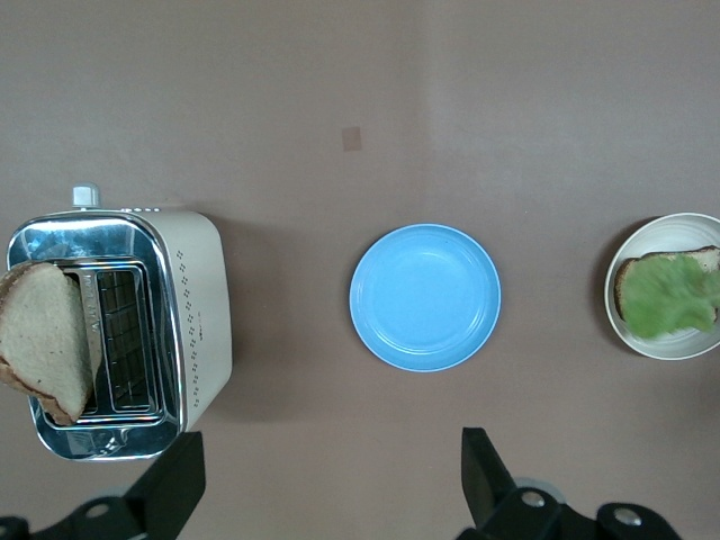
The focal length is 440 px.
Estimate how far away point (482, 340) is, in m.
0.585
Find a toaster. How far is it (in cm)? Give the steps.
Location: (146, 267)
Edge pixels: (108, 209), (143, 456)
Apparent span = sqrt((143 - 108)^2 + (456 - 209)^2) = 249 px
Actual span ≈ 24.6 cm
Distance from the camera = focal length * actual span / apparent span = 440 * 24.6 / 249 = 43.5 cm
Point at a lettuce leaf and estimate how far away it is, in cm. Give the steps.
Location: (668, 295)
Edge pixels: (667, 257), (673, 330)
Apparent span = sqrt((673 - 667)^2 + (330 - 257)^2) = 73 px
Actual span ≈ 9.7 cm
Distance from the camera = focal length * actual span / apparent span = 440 * 9.7 / 73 = 58.5 cm
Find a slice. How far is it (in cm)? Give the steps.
Location: (43, 340)
Edge pixels: (47, 263), (47, 411)
Apparent span = 411 - 263 = 148 px
Actual span ≈ 13.4 cm
Distance from the camera = focal length * actual span / apparent span = 440 * 13.4 / 148 = 39.8 cm
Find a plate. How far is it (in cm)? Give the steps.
Location: (425, 281)
Edge pixels: (350, 298), (500, 298)
Apparent span = 500 - 350 = 150 px
Actual span ≈ 19.8 cm
Distance from the camera = focal length * actual span / apparent span = 440 * 19.8 / 150 = 58.1 cm
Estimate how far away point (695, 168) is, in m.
0.570
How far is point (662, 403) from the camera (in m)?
0.620
